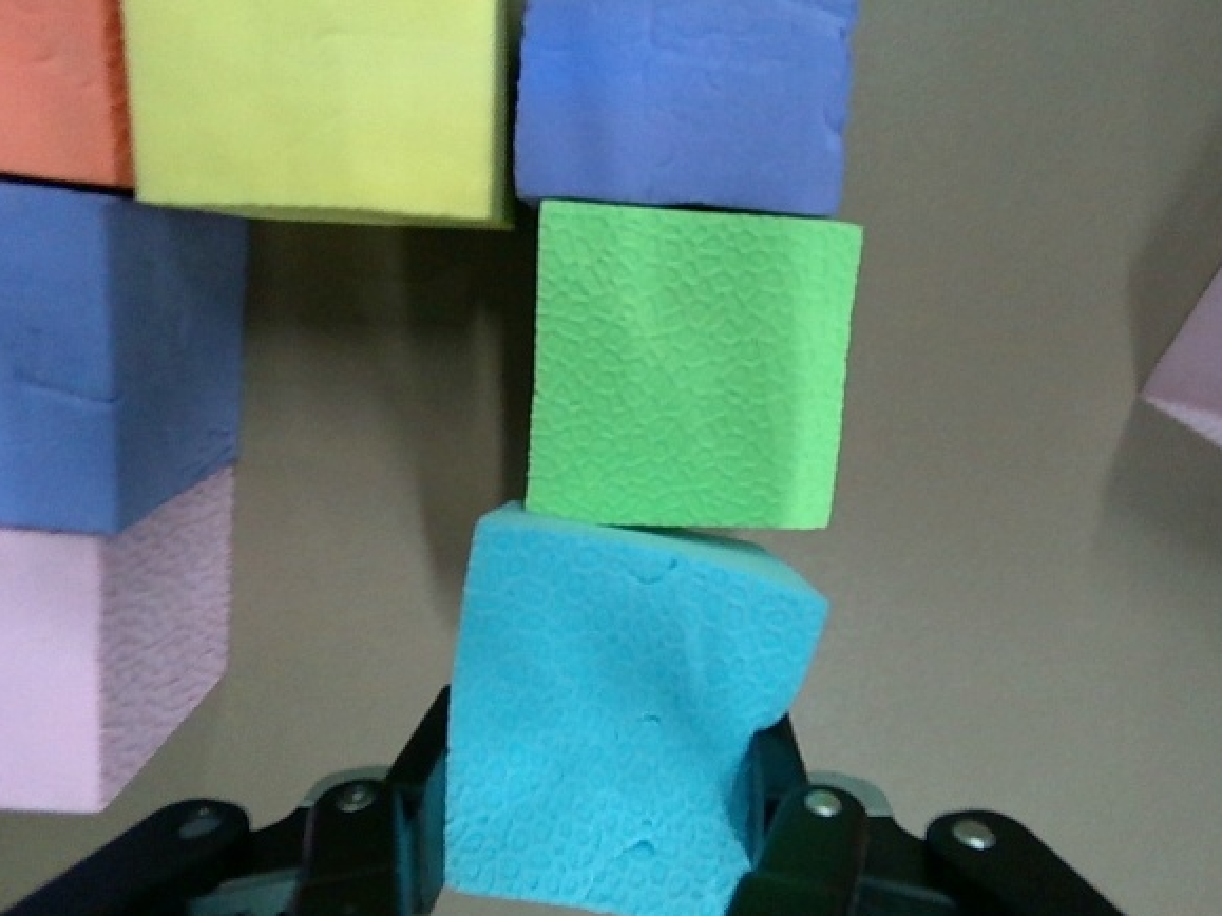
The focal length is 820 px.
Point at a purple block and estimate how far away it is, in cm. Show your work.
Position in the image: (686, 53)
Edges: (522, 56), (849, 74)
Apparent size = √((849 − 522)² + (74 − 56)²) = 327 px
Actual size ≈ 5.6 cm
Distance = focal length × actual size ÷ apparent size = 820 × 5.6 ÷ 327 = 14.0 cm
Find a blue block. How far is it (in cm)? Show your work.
Position in the image: (625, 659)
Edges: (455, 693), (750, 741)
Apparent size = √((750 − 455)² + (741 − 693)²) = 299 px
Actual size ≈ 4.8 cm
Distance = focal length × actual size ÷ apparent size = 820 × 4.8 ÷ 299 = 13.2 cm
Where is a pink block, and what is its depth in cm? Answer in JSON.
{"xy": [104, 630], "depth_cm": 15.7}
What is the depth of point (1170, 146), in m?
0.213
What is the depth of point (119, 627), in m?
0.162
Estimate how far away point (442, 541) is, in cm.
21.8
